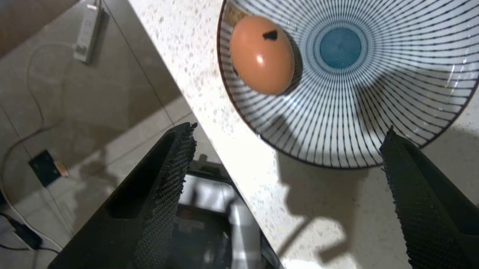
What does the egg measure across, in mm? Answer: 41
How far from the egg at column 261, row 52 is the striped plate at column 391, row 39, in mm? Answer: 100
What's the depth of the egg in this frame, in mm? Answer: 197
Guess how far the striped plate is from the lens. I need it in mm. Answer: 220
